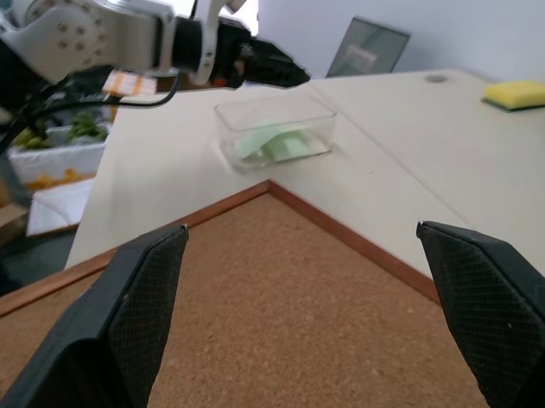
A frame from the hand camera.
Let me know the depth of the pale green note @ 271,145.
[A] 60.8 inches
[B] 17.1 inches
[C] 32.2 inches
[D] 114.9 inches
[B] 17.1 inches
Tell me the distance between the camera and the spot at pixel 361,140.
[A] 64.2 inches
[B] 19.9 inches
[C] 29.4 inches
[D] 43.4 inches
[B] 19.9 inches
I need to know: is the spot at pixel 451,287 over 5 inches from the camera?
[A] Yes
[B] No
[B] No
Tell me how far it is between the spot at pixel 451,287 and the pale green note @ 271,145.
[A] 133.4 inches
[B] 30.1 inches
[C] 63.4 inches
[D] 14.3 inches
[D] 14.3 inches
